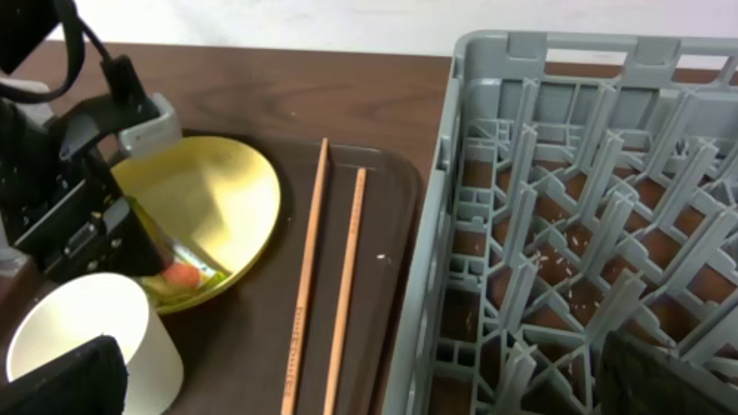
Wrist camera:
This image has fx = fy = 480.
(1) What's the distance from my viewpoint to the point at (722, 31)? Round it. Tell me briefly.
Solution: Measured from the camera, the point at (722, 31) is 47 centimetres away.
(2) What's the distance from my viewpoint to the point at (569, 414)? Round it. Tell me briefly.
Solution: Measured from the camera, the point at (569, 414) is 28 centimetres away.
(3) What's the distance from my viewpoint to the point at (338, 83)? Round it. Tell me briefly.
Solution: Measured from the camera, the point at (338, 83) is 53 centimetres away.
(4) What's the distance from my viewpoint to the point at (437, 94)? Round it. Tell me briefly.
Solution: Measured from the camera, the point at (437, 94) is 50 centimetres away.
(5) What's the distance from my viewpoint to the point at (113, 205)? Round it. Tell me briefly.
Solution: Measured from the camera, the point at (113, 205) is 31 centimetres away.
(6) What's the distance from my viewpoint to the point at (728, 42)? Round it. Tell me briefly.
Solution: Measured from the camera, the point at (728, 42) is 36 centimetres away.
